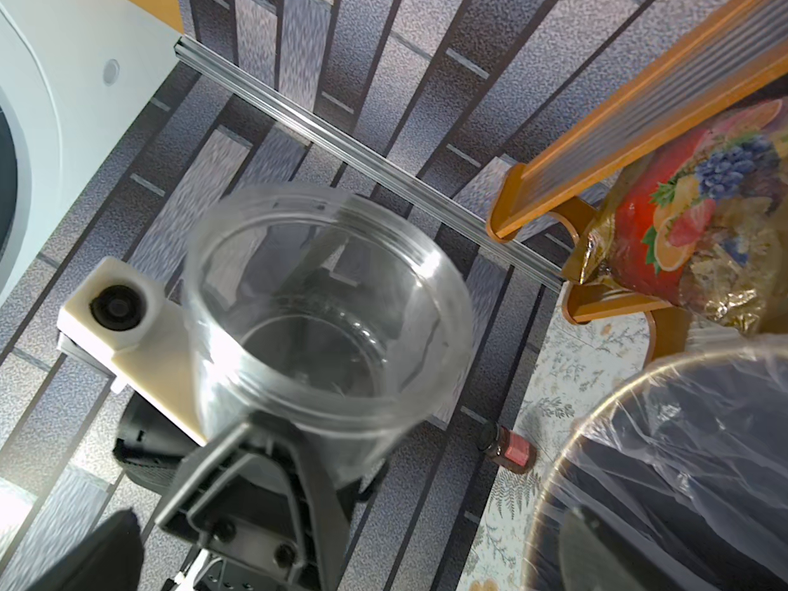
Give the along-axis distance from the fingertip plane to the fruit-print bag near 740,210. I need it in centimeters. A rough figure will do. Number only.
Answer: 26
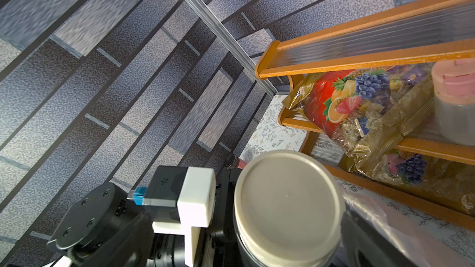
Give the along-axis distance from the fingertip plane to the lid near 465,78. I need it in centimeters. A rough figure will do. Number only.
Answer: 13
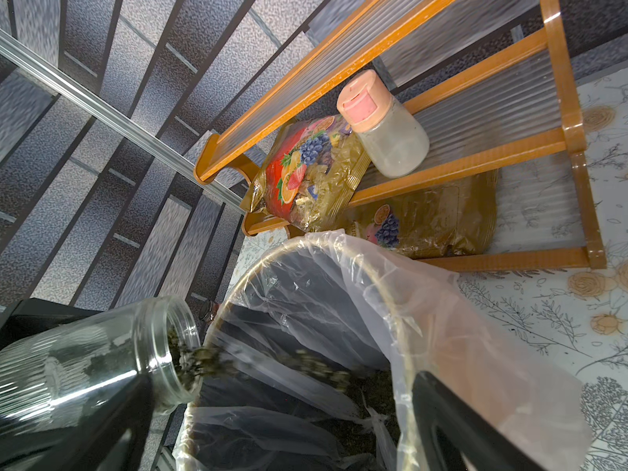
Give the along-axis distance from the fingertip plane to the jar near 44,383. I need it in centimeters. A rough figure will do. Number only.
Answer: 4
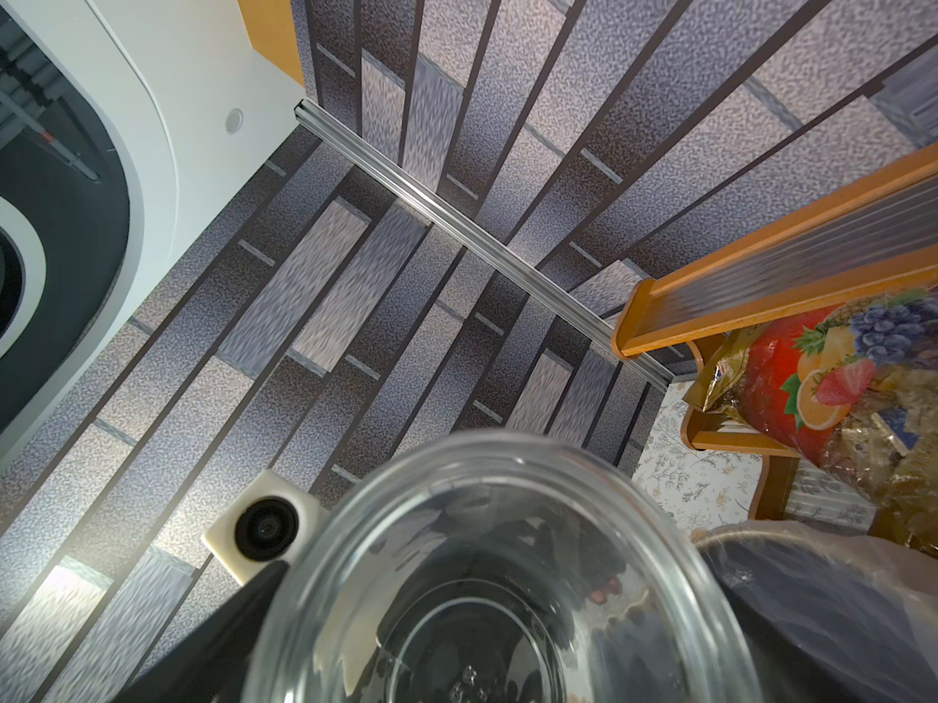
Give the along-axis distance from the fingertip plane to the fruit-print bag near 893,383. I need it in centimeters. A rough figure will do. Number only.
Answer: 19
